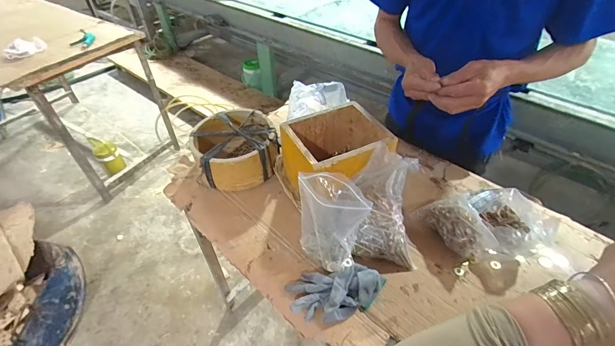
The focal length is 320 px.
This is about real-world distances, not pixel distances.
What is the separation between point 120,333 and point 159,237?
1.649ft

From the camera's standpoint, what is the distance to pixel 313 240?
0.69 meters

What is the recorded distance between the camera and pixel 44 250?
4.698 feet

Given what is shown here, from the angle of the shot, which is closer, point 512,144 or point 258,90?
point 512,144

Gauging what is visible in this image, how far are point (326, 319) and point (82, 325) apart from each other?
134.7cm

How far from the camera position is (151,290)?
4.966 feet

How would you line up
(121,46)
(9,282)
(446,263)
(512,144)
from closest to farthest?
1. (446,263)
2. (9,282)
3. (121,46)
4. (512,144)

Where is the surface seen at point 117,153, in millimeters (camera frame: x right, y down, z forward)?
(-1187, -120, 2022)

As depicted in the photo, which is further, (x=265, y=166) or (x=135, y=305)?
(x=135, y=305)

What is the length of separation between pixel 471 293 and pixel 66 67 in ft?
5.92

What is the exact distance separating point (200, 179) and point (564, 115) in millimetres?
1469

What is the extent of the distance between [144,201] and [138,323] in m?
0.75

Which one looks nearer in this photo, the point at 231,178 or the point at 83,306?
the point at 231,178

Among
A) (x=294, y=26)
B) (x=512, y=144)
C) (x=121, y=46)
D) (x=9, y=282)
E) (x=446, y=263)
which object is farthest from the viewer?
(x=294, y=26)

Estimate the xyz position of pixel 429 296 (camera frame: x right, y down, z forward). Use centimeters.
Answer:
(24.1, 24.4, 63.9)

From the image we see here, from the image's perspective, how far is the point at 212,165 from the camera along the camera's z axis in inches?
31.08

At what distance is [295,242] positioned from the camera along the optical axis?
0.73 metres

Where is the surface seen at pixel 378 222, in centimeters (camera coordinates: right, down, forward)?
(14.6, 10.2, 66.8)

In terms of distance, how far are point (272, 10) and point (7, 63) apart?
1.56m

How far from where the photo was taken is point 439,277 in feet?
2.20

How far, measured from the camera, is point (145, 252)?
1699 mm

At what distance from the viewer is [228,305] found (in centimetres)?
144.9

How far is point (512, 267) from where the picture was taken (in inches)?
26.72
